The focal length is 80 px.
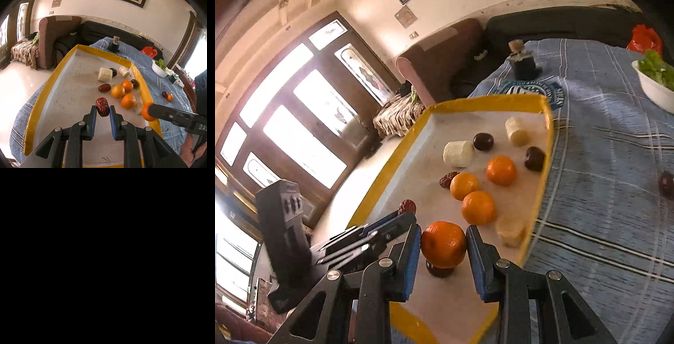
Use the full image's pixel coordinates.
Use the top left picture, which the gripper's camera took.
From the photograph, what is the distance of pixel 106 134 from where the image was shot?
0.418 ft

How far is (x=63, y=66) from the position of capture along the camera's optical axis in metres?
0.167

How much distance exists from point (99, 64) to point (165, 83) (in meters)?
0.417

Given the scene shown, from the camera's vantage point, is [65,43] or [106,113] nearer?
[106,113]

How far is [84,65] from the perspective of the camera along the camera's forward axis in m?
0.235

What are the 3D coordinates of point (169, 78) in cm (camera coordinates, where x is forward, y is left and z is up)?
(46.7, -52.8, 7.3)

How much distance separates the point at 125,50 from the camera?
492mm

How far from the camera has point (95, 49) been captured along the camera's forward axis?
260mm

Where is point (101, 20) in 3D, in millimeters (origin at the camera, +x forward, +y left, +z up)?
(1241, 36, 1419)

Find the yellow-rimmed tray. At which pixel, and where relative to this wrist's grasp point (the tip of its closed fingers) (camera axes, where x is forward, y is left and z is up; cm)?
(42,95), offset (-3.1, 9.6, 2.1)

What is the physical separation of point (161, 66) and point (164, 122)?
38.7 centimetres

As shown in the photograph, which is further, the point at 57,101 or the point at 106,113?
the point at 57,101

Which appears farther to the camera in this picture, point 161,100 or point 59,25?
point 59,25

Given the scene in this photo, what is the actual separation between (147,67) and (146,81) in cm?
18.3

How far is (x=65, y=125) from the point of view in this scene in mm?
114

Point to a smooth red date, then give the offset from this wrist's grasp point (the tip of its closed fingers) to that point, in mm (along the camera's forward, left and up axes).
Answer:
(104, 87), offset (54, -4, 33)

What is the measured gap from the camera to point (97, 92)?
18.4 cm

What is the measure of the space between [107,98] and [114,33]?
152.1 cm

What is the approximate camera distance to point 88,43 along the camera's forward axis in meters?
1.356
